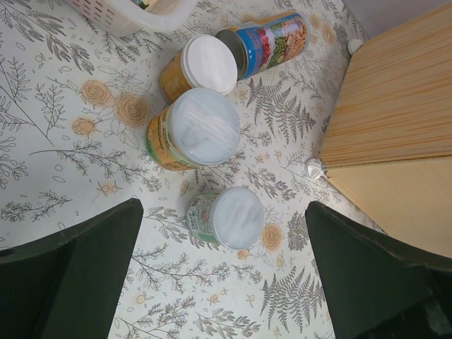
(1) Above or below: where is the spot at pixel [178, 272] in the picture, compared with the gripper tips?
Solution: The spot at pixel [178, 272] appears below the gripper tips in the picture.
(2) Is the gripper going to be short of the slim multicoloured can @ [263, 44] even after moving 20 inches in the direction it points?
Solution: No
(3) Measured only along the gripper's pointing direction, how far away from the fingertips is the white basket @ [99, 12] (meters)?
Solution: The white basket @ [99, 12] is 0.199 meters ahead.
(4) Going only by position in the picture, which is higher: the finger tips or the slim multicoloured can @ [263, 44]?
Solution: The slim multicoloured can @ [263, 44] is higher in the picture.
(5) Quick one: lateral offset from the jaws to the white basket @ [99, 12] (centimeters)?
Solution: It comes to 11.6 centimeters left.
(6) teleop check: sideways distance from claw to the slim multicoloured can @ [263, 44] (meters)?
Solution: It's 0.049 meters right.
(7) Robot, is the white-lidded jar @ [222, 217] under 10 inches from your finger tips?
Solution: Yes
